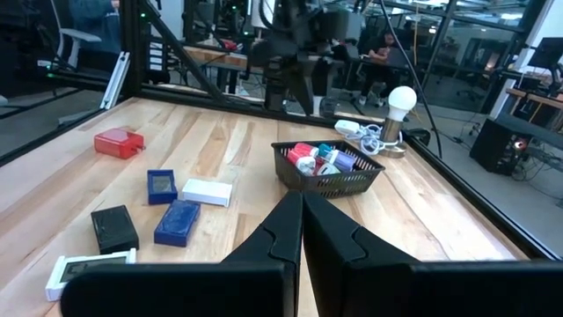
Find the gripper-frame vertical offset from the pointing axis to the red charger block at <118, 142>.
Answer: Move 74 millimeters down.
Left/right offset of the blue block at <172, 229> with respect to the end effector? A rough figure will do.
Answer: Roughly 127 millimeters left.
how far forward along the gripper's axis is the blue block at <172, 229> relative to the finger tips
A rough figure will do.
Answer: 164 millimeters from the fingertips.
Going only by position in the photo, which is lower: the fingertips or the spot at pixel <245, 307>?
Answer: In the photo, the spot at pixel <245, 307> appears lower than the fingertips.
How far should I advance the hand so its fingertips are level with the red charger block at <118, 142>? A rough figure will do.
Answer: 323 millimeters from the fingertips.
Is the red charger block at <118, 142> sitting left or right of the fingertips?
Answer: Pretty sure it's left.
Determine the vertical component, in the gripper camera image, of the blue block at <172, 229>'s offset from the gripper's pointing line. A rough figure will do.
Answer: I'd say 122 millimeters down.
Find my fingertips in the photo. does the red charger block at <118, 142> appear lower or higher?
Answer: The red charger block at <118, 142> is higher in the photo.
